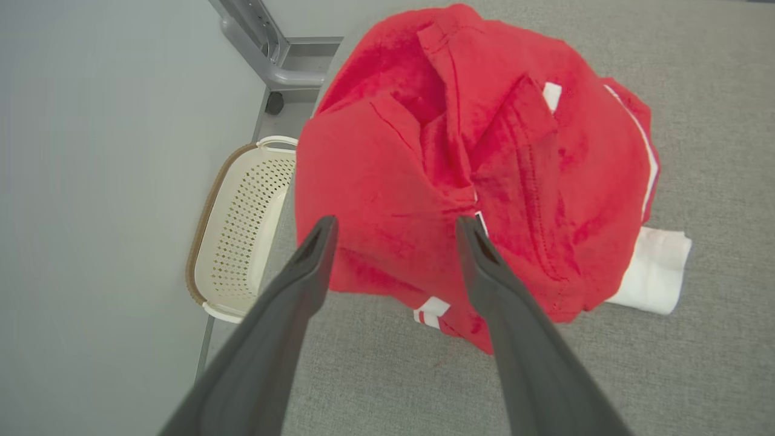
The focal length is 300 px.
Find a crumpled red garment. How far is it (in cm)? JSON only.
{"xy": [460, 151], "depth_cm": 12.4}
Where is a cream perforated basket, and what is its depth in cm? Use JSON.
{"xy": [202, 230], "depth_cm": 52.1}
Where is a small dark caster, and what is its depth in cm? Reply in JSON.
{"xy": [275, 103], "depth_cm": 77.6}
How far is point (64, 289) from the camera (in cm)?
33.3
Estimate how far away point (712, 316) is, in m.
0.172
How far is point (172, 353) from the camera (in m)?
0.478
